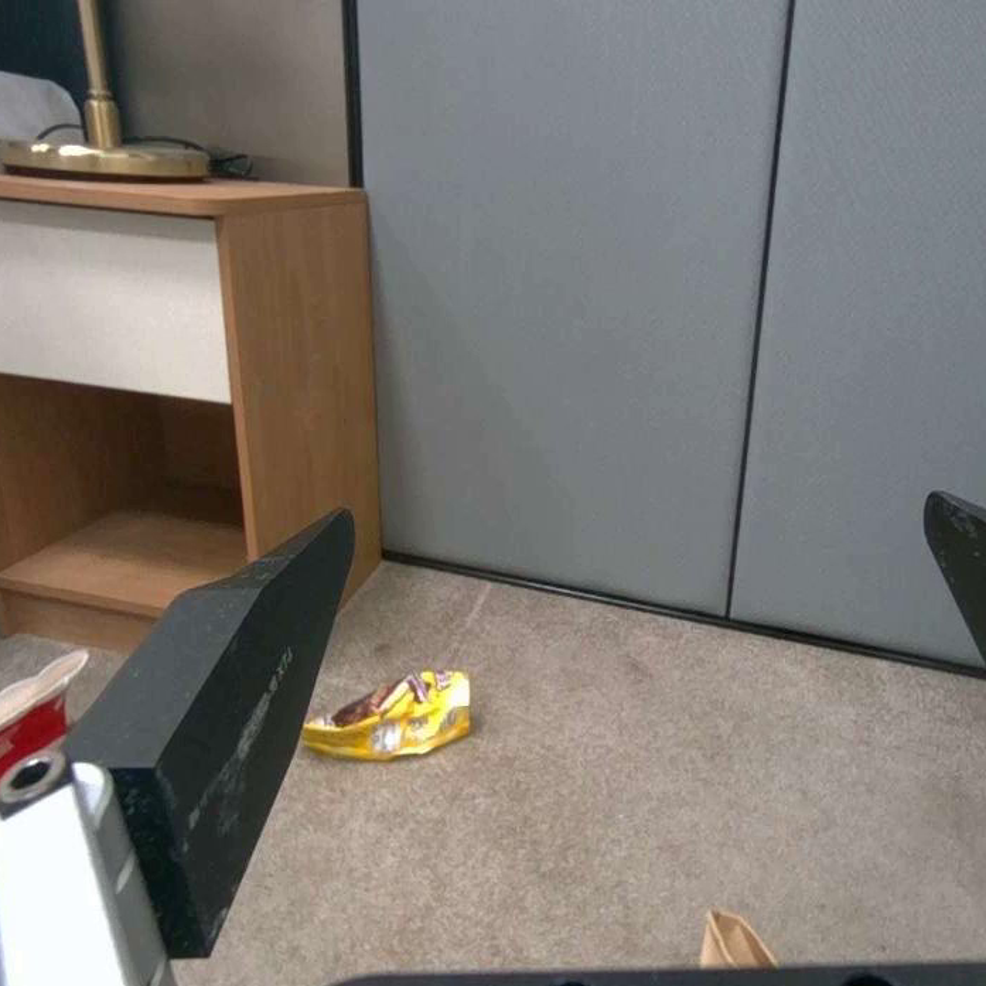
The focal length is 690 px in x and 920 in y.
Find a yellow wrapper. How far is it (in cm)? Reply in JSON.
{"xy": [391, 715], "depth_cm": 74.0}
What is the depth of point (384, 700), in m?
0.751
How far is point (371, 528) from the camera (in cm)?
105.8
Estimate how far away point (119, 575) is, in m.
0.871
